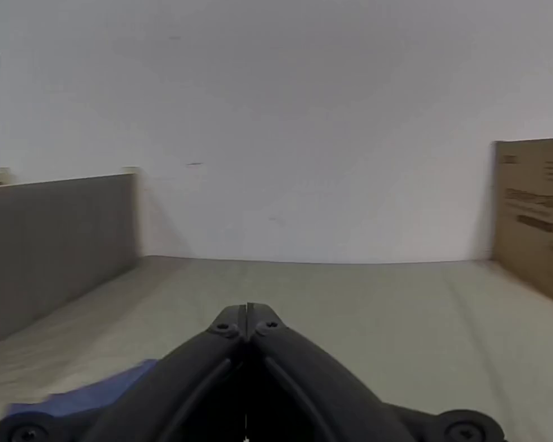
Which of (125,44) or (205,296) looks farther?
(125,44)

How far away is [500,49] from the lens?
3.466 ft

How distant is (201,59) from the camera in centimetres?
116.1

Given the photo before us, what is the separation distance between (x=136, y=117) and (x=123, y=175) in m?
0.28

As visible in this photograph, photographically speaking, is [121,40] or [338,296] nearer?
[338,296]

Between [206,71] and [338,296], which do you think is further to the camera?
[206,71]

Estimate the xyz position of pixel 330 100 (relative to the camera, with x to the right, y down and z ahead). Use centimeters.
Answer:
(21.7, -46.1, 116.7)

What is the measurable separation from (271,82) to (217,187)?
1.558 ft

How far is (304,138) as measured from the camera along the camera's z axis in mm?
1203

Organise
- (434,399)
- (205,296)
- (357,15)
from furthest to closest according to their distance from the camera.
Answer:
(357,15), (205,296), (434,399)

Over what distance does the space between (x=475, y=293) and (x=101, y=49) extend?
1.79m

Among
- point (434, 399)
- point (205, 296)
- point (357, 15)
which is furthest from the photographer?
point (357, 15)

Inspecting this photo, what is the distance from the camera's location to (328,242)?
1.27 m

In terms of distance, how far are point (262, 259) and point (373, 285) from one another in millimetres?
473

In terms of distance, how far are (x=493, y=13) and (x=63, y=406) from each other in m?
1.92

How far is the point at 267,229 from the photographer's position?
1.28 meters

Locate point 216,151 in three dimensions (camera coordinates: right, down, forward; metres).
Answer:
(-0.240, -0.276, 1.235)

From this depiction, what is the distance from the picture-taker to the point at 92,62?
1183mm

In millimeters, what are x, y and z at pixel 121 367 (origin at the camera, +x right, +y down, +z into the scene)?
(-299, 306, 552)

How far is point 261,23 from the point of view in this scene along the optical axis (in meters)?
1.12

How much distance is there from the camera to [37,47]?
1176 millimetres

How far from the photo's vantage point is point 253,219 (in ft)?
4.19

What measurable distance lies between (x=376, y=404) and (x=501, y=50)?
1.60 meters
